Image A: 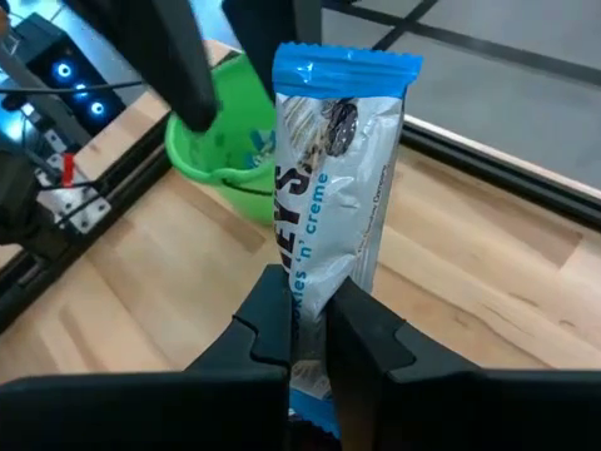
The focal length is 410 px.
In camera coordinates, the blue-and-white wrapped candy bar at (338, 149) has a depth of 0.085 metres.
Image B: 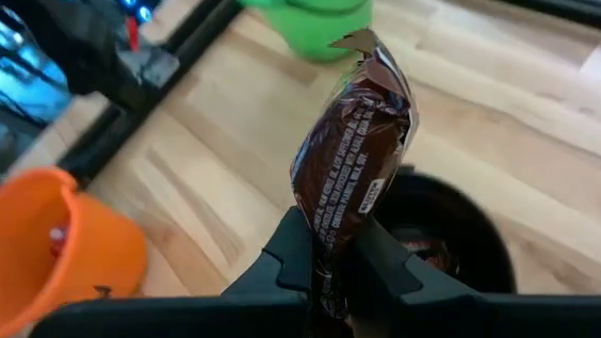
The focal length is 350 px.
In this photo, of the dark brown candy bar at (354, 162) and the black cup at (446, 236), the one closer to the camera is the dark brown candy bar.
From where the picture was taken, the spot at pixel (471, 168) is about 0.343 metres away.
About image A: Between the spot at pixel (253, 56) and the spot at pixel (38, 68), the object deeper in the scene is the spot at pixel (38, 68).
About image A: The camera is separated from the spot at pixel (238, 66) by 0.425 metres.
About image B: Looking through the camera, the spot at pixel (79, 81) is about 0.449 metres away.
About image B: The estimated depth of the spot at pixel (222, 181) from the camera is 0.446 metres.
